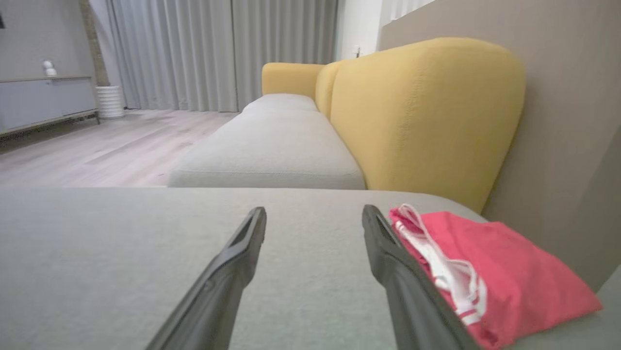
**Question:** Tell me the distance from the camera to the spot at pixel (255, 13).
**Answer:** 125.5 inches

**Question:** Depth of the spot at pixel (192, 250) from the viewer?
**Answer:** 11.0 inches

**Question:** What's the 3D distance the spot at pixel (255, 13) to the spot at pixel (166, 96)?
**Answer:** 70.1 inches

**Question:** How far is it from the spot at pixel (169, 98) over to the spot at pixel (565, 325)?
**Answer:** 174.7 inches

